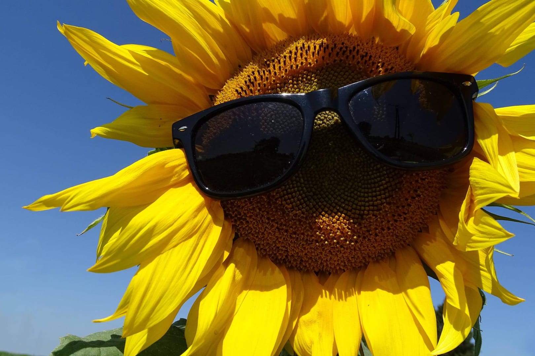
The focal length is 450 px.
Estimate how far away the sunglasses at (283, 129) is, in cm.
21.2
